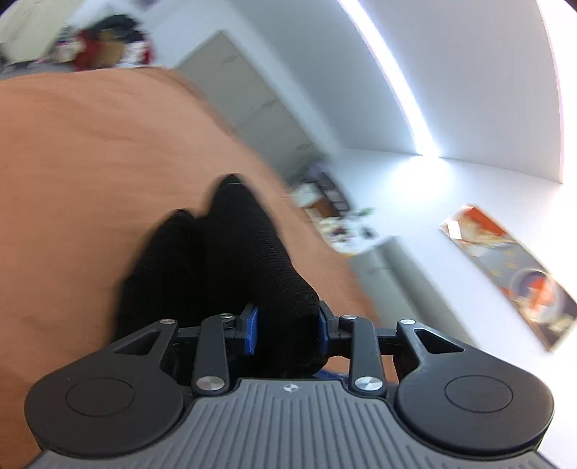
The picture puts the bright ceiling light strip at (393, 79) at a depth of 232 centimetres.
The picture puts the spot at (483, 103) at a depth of 172 centimetres.
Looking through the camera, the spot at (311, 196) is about 301 centimetres away.
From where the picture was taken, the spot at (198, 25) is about 269 centimetres away.
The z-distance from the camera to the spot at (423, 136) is 269 centimetres.
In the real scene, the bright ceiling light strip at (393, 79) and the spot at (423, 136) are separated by 77 centimetres, point to point.
